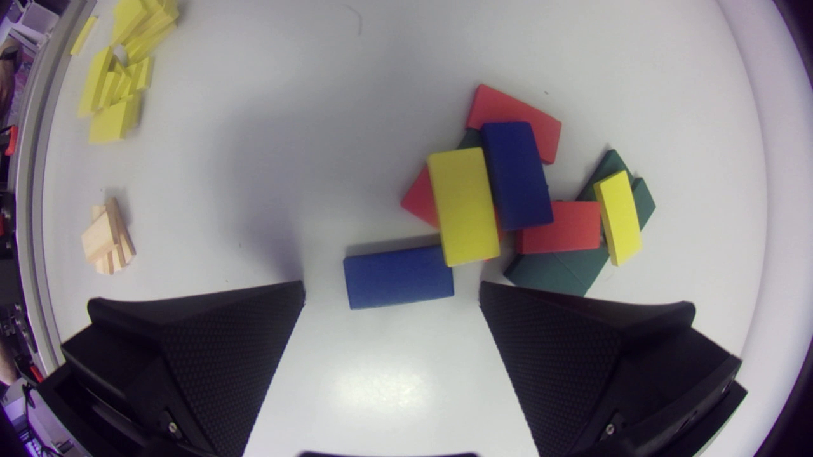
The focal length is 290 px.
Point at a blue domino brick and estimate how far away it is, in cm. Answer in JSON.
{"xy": [399, 277], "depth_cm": 11.1}
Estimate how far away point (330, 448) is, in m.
0.12
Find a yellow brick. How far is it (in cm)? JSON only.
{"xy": [458, 175], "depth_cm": 10.4}
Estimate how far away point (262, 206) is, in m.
0.12
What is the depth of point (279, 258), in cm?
11.5
